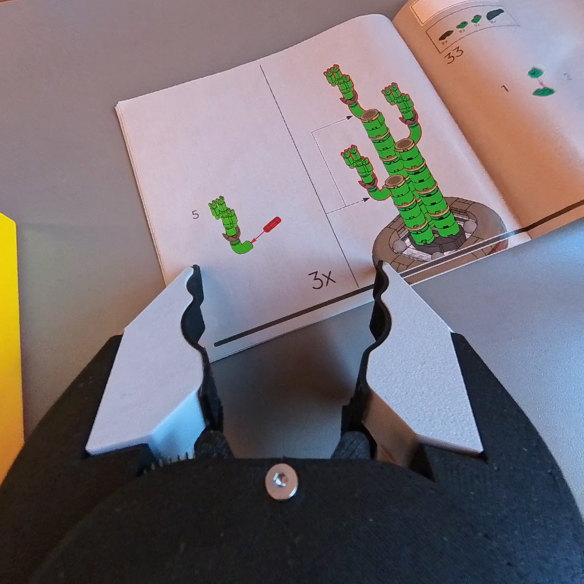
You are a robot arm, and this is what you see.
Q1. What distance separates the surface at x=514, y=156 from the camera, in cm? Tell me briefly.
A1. From where the picture was taken, the surface at x=514, y=156 is about 15.6 cm away.

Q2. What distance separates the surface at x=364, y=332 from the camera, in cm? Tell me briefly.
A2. From where the picture was taken, the surface at x=364, y=332 is about 14.4 cm away.

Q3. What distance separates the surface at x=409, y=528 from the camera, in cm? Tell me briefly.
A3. From where the picture was taken, the surface at x=409, y=528 is about 4.5 cm away.

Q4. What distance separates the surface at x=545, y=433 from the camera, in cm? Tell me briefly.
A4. From where the picture was taken, the surface at x=545, y=433 is about 13.2 cm away.

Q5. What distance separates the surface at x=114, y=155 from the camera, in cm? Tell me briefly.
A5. From where the picture was taken, the surface at x=114, y=155 is about 17.0 cm away.

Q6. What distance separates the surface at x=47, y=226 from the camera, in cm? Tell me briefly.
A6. From where the picture was taken, the surface at x=47, y=226 is about 16.0 cm away.

